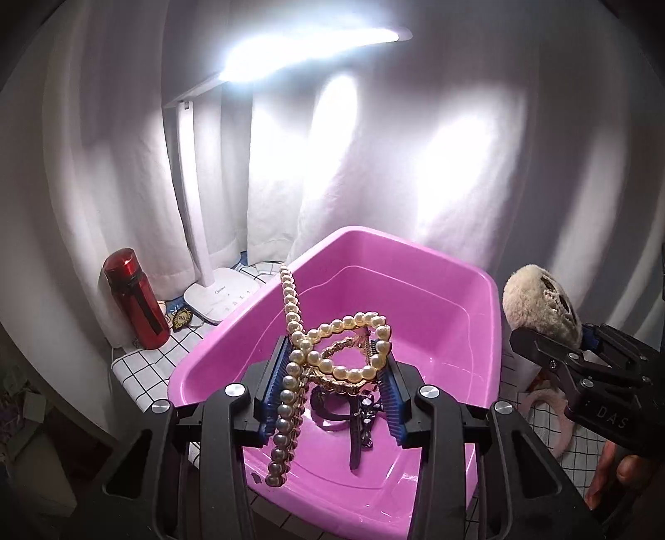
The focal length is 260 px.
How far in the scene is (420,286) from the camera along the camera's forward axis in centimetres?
38.3

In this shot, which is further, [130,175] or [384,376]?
[130,175]

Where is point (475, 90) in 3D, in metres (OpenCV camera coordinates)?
(0.180, -0.236, 0.219)

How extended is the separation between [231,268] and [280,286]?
352mm

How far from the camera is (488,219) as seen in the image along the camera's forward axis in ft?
0.947

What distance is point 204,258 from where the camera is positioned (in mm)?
465

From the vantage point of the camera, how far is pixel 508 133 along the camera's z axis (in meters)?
0.216

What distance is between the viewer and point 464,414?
67 millimetres

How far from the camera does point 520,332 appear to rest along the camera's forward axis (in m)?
0.126

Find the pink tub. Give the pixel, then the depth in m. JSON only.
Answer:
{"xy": [437, 290], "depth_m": 0.371}

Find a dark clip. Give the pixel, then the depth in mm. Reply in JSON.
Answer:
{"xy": [363, 428], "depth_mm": 305}

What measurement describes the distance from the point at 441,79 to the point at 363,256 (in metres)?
0.304

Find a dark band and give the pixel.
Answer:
[332,408]

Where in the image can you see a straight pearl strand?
[296,356]

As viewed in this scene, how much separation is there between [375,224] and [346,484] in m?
0.426

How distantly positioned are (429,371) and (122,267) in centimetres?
52.6

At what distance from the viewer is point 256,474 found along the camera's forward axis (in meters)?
0.121

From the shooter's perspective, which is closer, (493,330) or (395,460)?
(493,330)

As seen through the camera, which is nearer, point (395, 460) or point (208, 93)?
point (395, 460)

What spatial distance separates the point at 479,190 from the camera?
27.9cm

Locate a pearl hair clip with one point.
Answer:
[353,349]

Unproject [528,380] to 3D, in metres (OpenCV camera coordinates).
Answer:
(0.359, 0.189, 0.340)
